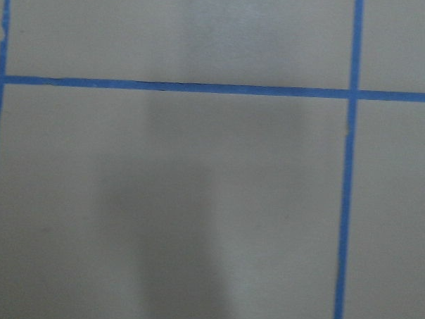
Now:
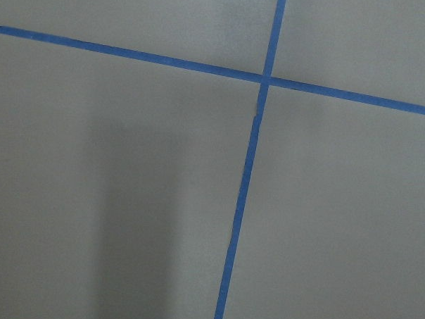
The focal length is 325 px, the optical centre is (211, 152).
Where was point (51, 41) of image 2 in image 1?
[117, 86]
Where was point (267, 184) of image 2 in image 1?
[371, 208]
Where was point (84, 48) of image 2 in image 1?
[154, 89]
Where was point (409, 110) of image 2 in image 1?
out of view
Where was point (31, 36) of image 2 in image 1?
[96, 84]
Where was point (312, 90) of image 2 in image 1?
[407, 99]
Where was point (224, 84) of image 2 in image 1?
[308, 106]
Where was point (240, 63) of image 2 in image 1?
[323, 81]
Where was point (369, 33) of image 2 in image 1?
out of view
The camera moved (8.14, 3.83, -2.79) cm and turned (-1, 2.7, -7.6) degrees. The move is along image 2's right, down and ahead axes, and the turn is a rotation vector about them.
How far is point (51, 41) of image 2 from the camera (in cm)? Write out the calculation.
Same point in image 1: (117, 86)
Lens distortion: small
Corrected for the turn = (117, 86) rotated by (1, -2.7, 7.6) degrees = (110, 66)
Shift in x = 110 − 51 = 59 px
Pixels from centre = 110 − 211 = -101 px
Depth = (focal length × move right − pixels from centre × move ahead) / shift = (325 × 8.14 − (-101) × (-2.79)) / 59 = (2645.5 − 281.79) / 59 = 2363.71 / 59 = 40.1 cm
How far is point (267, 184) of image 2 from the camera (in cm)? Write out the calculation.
Same point in image 1: (371, 208)
Lens distortion: small
Corrected for the turn = (371, 208) rotated by (1, -2.7, 7.6) degrees = (344, 220)
Shift in x = 344 − 267 = 77 px
Pixels from centre = 344 − 211 = 133 px
Depth = (focal length × move right − pixels from centre × move ahead) / shift = (325 × 8.14 − 133 × (-2.79)) / 77 = (2645.5 − (-371.07)) / 77 = 3016.57 / 77 = 39.2 cm
